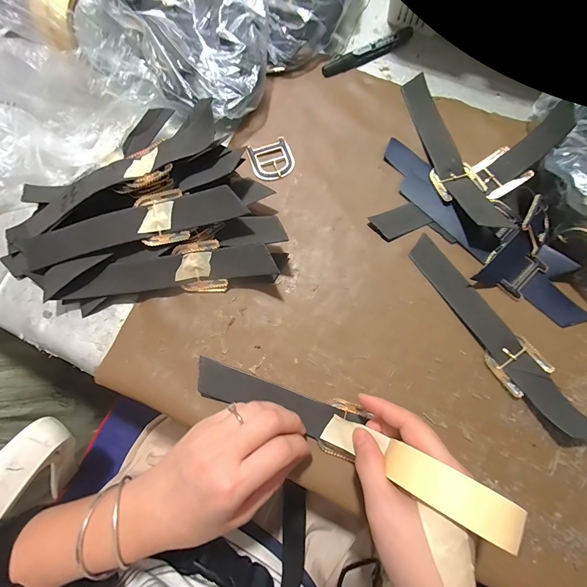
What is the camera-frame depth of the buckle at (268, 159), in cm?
35.4
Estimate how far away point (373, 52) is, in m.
0.383
